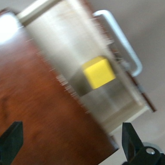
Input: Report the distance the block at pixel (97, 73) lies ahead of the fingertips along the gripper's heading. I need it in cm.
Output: 22.4 centimeters
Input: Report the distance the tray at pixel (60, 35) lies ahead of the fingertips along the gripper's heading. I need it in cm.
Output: 33.3 centimeters
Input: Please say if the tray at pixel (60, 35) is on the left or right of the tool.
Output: left
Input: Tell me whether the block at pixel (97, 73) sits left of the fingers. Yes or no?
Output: no
